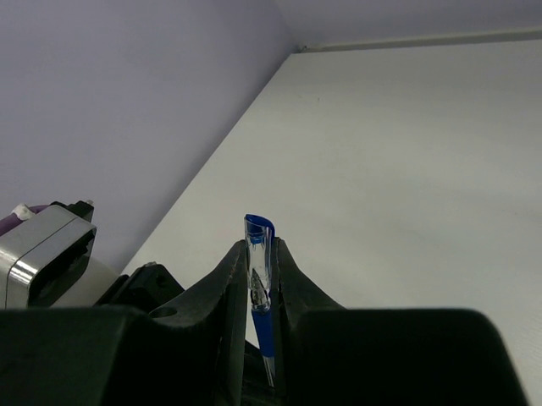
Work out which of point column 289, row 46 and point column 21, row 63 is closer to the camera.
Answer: Point column 21, row 63.
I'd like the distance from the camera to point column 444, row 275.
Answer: 0.346 m.
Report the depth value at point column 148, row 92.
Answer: 0.624 m.
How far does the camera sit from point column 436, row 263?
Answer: 0.357 m.
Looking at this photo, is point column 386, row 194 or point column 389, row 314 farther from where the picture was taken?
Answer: Point column 386, row 194.
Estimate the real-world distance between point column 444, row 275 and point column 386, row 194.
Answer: 0.131 m.
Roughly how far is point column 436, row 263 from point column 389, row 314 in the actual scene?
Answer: 0.366 m.
